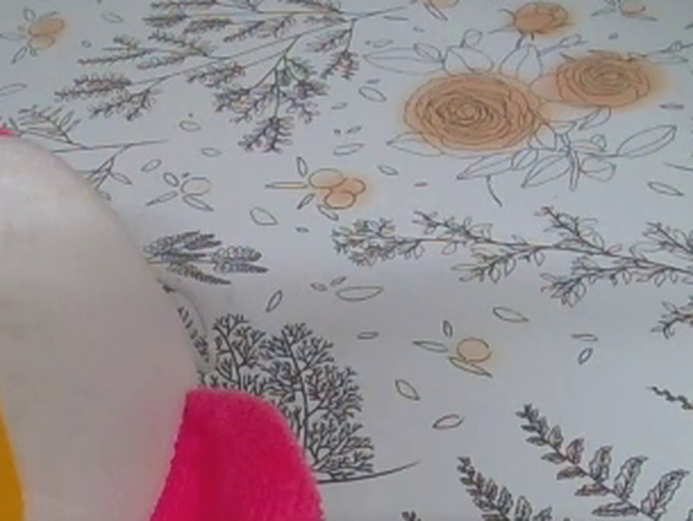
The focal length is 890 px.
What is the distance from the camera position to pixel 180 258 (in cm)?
23.4

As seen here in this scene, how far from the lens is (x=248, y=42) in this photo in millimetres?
309

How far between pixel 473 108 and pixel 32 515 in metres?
0.205

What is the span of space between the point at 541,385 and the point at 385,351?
3.6cm

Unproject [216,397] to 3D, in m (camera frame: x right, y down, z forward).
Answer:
(-0.020, 0.021, 0.134)

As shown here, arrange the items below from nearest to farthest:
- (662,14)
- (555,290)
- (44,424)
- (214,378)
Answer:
(44,424)
(214,378)
(555,290)
(662,14)

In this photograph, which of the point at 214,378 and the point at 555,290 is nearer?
the point at 214,378

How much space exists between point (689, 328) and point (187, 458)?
5.35 inches

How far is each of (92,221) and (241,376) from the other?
0.249 ft

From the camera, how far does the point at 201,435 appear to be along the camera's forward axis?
0.128 metres

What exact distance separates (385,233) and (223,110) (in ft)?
0.247

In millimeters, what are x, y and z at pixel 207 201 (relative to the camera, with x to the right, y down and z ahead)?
(-39, -16, 251)

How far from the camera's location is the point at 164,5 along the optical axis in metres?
0.330

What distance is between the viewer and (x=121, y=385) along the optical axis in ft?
0.398

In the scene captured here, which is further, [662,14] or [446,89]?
[662,14]

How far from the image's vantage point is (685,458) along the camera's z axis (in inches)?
7.47

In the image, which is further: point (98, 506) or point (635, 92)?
point (635, 92)

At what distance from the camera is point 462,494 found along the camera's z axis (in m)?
0.183

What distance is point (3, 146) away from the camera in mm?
142

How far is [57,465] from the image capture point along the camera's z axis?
4.29 inches

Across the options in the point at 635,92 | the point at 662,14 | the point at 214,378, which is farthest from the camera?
the point at 662,14

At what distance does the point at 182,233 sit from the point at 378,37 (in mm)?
109

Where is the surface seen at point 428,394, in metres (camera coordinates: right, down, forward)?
(0.018, 0.030, 0.201)
